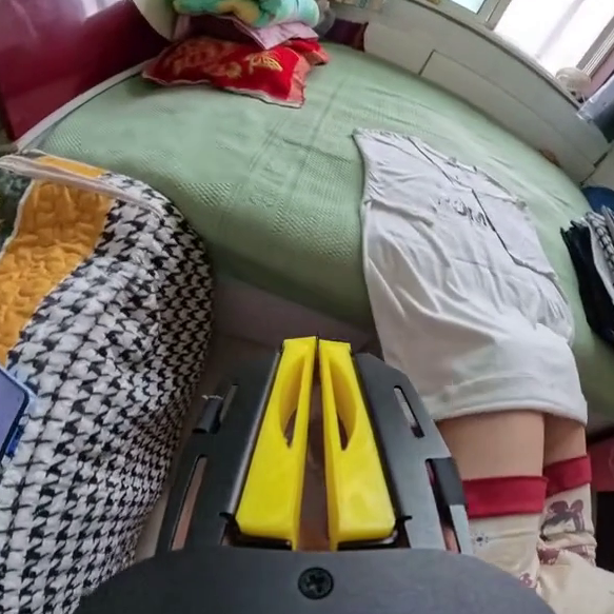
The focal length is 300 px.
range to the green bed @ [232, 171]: 46.2cm
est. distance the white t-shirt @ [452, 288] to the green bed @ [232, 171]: 41.1cm
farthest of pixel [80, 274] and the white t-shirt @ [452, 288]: the white t-shirt @ [452, 288]
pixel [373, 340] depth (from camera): 53.2cm
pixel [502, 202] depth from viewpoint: 68.9cm
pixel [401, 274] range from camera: 45.4cm
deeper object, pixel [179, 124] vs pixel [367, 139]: pixel [367, 139]
